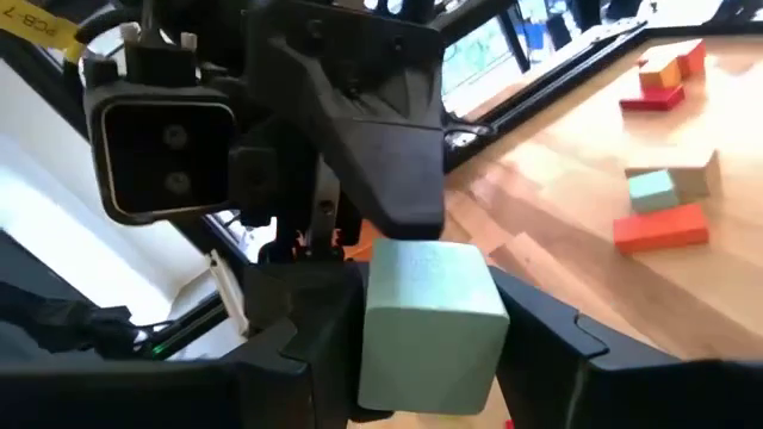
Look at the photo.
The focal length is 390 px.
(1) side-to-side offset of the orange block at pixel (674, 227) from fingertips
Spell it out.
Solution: Two hundred eight millimetres to the right.
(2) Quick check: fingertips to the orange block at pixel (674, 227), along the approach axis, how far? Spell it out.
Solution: One hundred seventy-eight millimetres.
